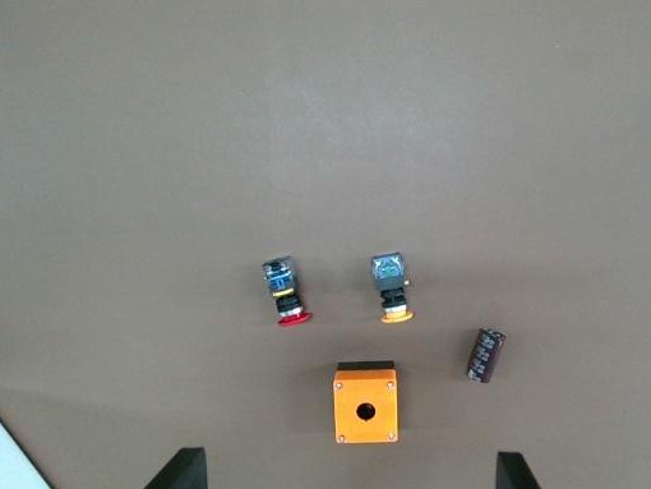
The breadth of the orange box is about 2.8 inches.
